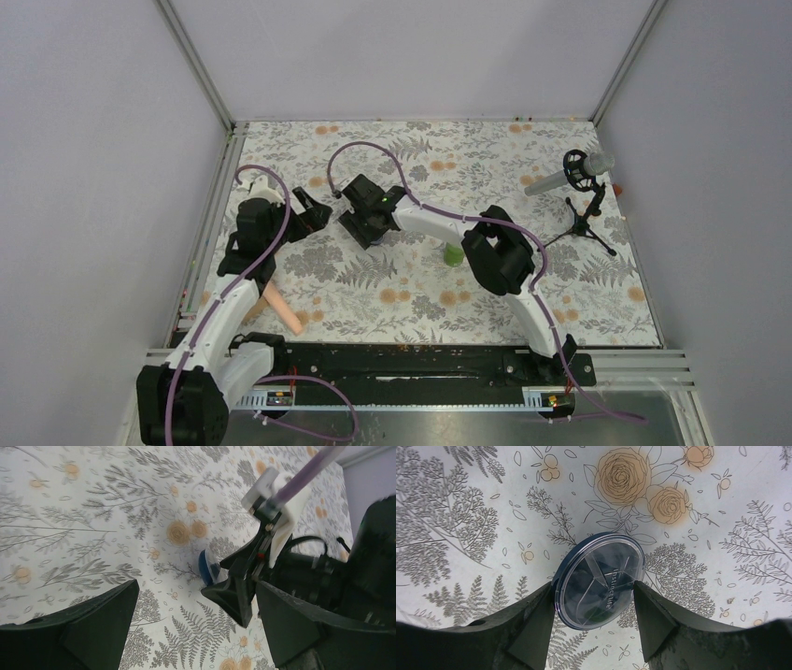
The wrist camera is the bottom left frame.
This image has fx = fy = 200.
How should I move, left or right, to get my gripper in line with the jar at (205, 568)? Right
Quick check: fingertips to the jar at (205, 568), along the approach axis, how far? 11.1 cm
